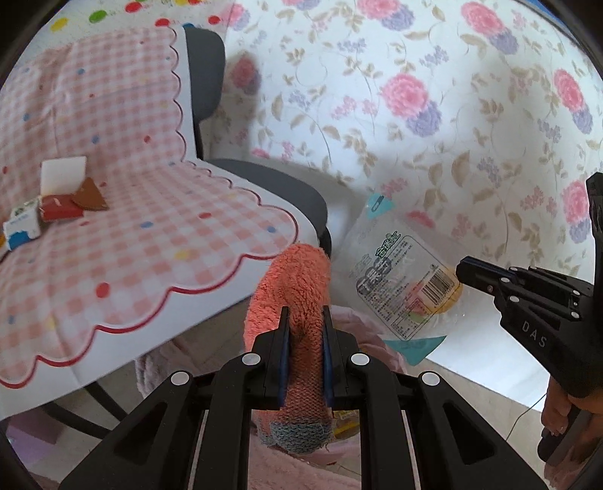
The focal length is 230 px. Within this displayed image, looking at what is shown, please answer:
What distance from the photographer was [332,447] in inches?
9.10

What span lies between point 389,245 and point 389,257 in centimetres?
1.1

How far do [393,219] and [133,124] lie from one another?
48.4 centimetres

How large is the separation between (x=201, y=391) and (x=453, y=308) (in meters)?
0.19

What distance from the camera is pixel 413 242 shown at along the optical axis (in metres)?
0.19

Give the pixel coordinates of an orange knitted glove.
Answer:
[294,298]

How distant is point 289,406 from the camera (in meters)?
0.08

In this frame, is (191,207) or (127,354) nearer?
(127,354)

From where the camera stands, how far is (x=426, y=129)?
39.8cm

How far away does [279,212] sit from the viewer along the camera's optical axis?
0.28 m

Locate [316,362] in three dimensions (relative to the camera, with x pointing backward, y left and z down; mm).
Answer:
(-92, -6, 45)

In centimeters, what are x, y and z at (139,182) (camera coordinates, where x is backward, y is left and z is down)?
(-32.8, 29.6, -13.4)

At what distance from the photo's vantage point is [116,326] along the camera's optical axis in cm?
13.2

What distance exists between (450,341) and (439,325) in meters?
0.58

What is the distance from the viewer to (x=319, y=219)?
12.17 inches

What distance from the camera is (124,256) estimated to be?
17.5cm

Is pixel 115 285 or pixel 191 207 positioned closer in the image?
pixel 115 285
